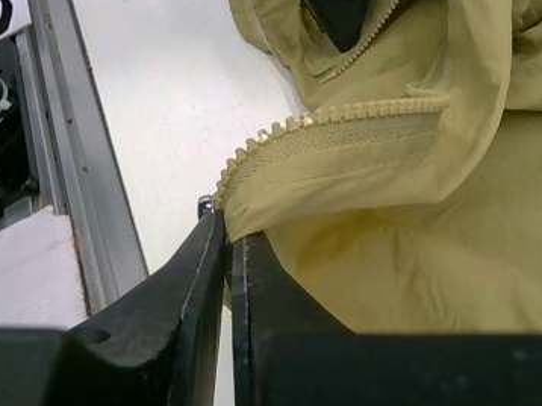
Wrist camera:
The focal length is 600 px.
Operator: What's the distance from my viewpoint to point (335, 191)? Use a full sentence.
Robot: Relative to the camera, point (335, 191) sits at a depth of 0.156 meters.
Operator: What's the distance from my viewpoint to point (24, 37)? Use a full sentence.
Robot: Relative to the camera, point (24, 37) sits at a depth of 0.543 meters.
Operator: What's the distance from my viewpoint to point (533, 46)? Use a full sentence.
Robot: Relative to the camera, point (533, 46) sits at a depth of 0.310 meters.
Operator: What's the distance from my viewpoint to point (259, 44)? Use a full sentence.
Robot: Relative to the camera, point (259, 44) sits at a depth of 0.431 meters.
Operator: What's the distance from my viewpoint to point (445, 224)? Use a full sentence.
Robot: Relative to the camera, point (445, 224) sits at a depth of 0.310 meters.
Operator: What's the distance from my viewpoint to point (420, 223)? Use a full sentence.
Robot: Relative to the camera, point (420, 223) sits at a depth of 0.313 meters.
